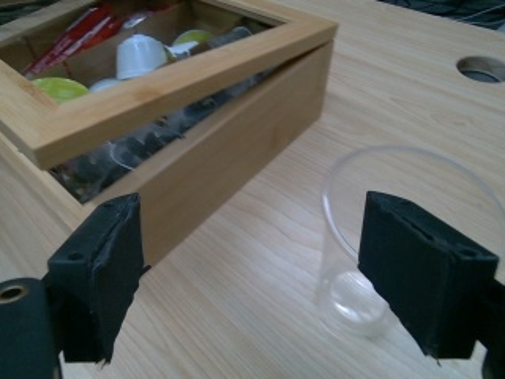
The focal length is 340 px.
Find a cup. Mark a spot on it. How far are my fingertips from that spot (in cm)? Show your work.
Where the fingertips would meet: pixel (248, 215), depth ≈ 11.2 cm
Cup: pixel (142, 51), depth ≈ 27.5 cm
Forward = object depth − fingertip depth = 27.5 − 11.2 = 16.3 cm
Right of the fingertips ≈ -7.2 cm
Down from the fingertips ≈ -12.0 cm
Total distance = √(forward² + right² + down²) = √(16.3² + (-7.2)² + (-12.0)²) = 21.5 cm
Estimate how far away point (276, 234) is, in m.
0.241
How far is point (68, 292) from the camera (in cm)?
6.6
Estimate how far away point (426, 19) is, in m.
0.415
